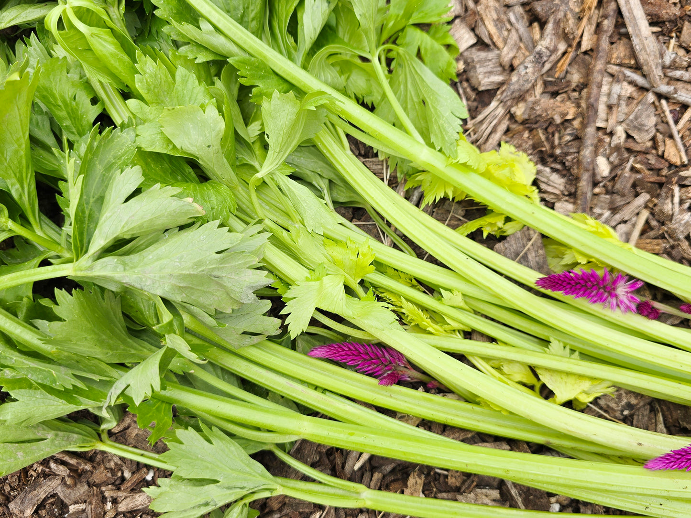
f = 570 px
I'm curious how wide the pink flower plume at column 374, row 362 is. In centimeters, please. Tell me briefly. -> I'd estimate 1.7 centimeters.
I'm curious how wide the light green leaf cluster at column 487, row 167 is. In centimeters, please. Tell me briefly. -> I'd estimate 5.0 centimeters.
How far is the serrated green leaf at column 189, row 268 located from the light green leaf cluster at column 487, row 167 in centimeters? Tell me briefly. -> Estimated: 17.6 centimeters.
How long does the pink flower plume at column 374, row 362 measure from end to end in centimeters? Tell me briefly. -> It's 7.8 centimeters long.
